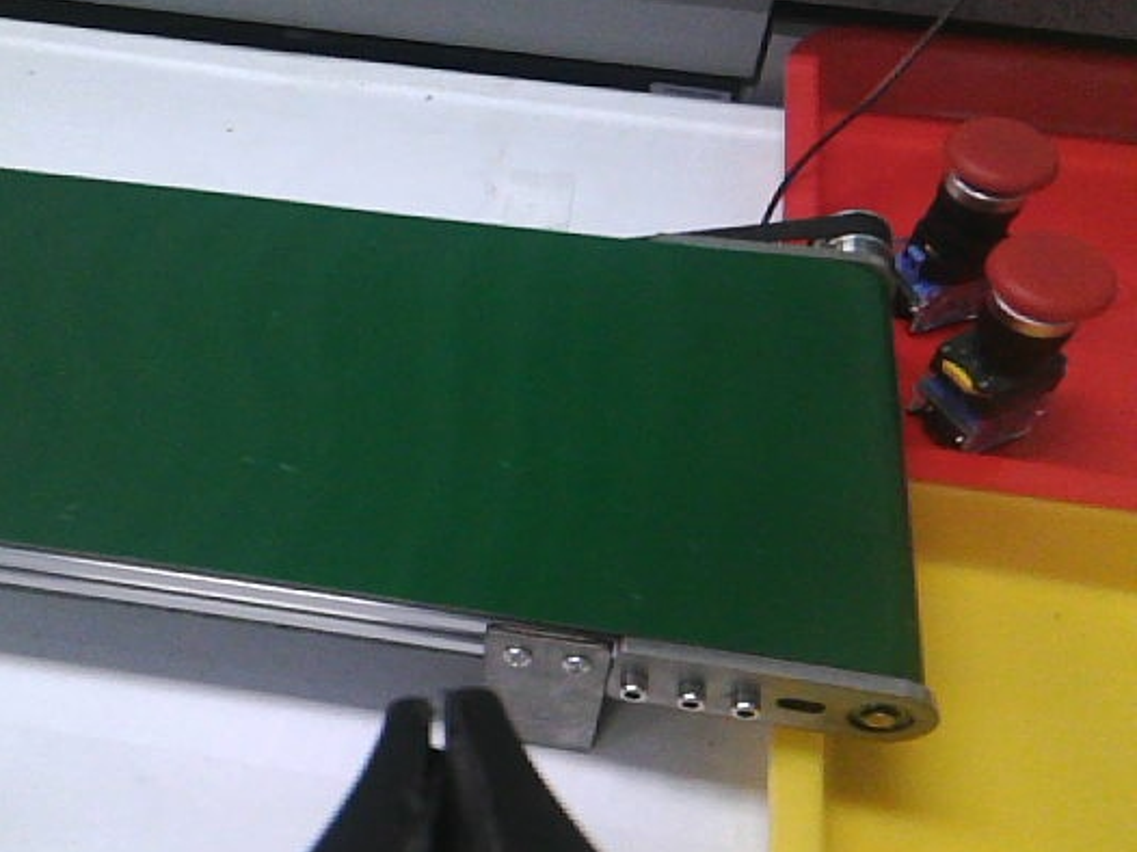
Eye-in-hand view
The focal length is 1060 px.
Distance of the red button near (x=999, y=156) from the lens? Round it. 37 cm
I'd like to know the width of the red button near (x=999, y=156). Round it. 4 cm
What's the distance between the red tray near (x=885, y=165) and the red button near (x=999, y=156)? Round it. 12 cm
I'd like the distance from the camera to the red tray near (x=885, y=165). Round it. 49 cm
